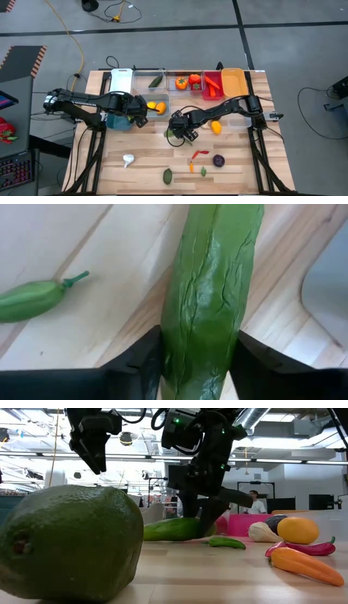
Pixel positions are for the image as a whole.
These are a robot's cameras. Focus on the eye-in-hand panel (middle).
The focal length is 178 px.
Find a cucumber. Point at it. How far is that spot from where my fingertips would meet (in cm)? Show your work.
Where the fingertips would meet: pixel (193, 332), depth ~ 10.9 cm
Cucumber: pixel (209, 307), depth ~ 8.0 cm
Ahead = object depth - fingertip depth = 8.0 - 10.9 = -2.9 cm
Right of the fingertips ~ 0.5 cm
Down from the fingertips ~ -1.6 cm
Distance = sqrt(ahead**2 + right**2 + down**2) = sqrt((-2.9)**2 + 0.5**2 + (-1.6)**2) = 3.3 cm
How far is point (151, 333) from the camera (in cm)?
9.0
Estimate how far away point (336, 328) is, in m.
0.144
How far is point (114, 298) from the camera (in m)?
0.108
